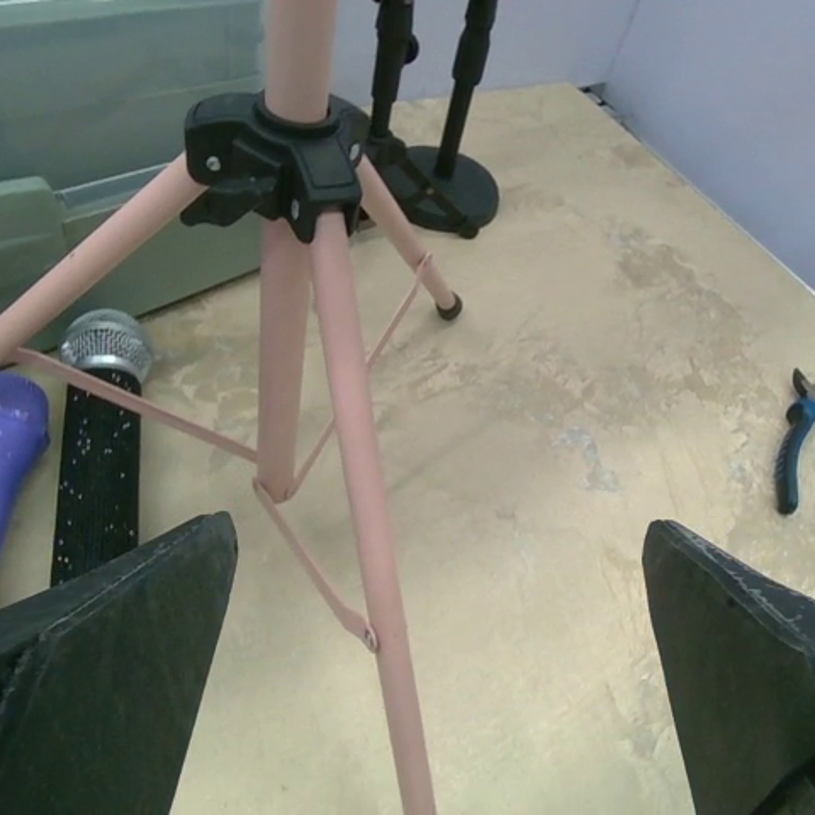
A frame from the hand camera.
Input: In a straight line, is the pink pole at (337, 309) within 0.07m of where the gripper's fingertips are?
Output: nope
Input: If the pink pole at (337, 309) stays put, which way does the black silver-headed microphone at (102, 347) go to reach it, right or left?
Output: right
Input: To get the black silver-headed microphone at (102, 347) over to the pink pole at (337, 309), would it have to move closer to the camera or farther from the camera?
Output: closer
